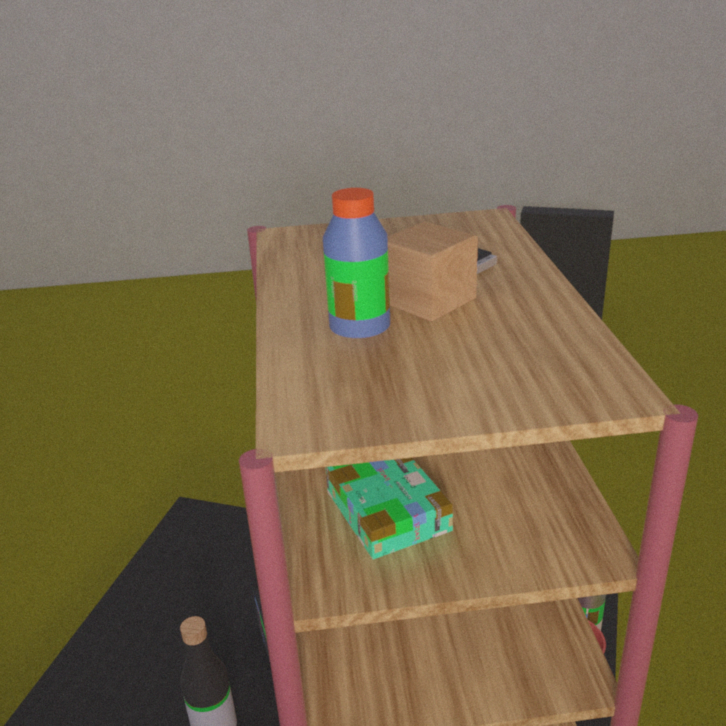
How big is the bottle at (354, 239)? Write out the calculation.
Real size ≈ 11.0 cm
Edges: (351, 188), (362, 336)
Size in pixels = √((362 - 351)² + (336 - 188)²) = 148 px
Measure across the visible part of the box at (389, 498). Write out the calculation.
Real size ≈ 7.4 cm
Edges: (344, 515), (433, 482)
Size in pixels = √((433 - 344)² + (515 - 482)²) = 95 px
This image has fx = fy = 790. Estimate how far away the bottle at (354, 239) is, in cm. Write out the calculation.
Distance = focal length × real size / size in pixels = 790 × 11.0 / 148 = 58.7 cm
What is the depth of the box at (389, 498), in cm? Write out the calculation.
Distance = focal length × real size / size in pixels = 790 × 7.4 / 95 = 61.5 cm
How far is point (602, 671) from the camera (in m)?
0.658
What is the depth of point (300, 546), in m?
0.605
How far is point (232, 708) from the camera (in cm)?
105.1
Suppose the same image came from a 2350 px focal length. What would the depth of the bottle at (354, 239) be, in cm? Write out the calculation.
Distance = focal length × real size / size in pixels = 2350 × 11.0 / 148 = 174.7 cm
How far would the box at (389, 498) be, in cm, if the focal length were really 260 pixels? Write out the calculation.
Distance = focal length × real size / size in pixels = 260 × 7.4 / 95 = 20.3 cm
